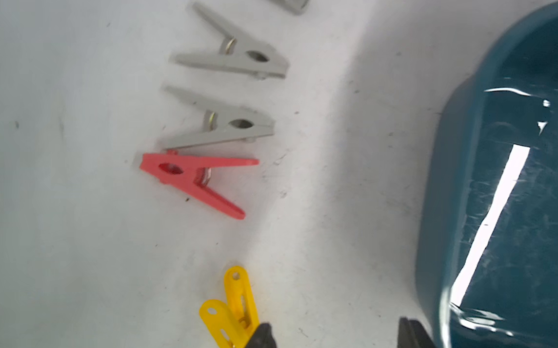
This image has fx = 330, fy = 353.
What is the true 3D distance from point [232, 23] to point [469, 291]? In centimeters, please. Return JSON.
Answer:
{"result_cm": 18.5}
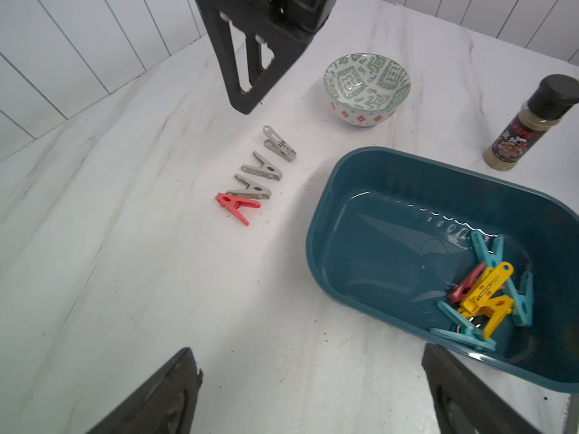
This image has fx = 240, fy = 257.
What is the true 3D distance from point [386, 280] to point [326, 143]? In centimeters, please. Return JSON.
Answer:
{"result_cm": 19.4}
